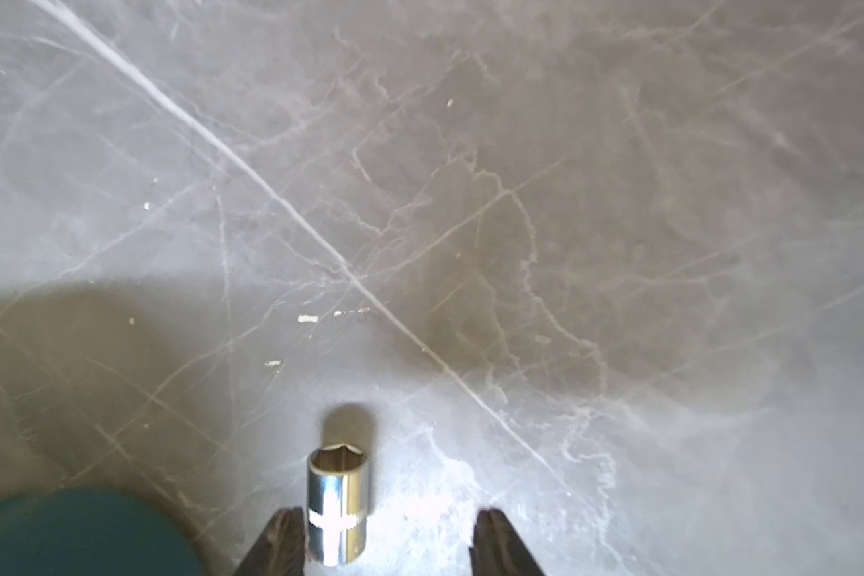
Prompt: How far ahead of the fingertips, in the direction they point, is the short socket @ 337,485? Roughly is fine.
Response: Approximately 0.03 meters.

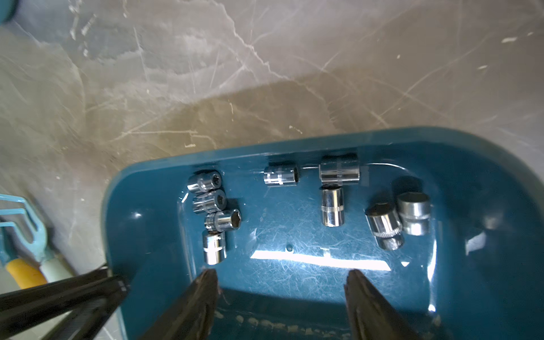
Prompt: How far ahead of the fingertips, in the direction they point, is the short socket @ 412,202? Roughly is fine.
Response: Approximately 0.04 meters.

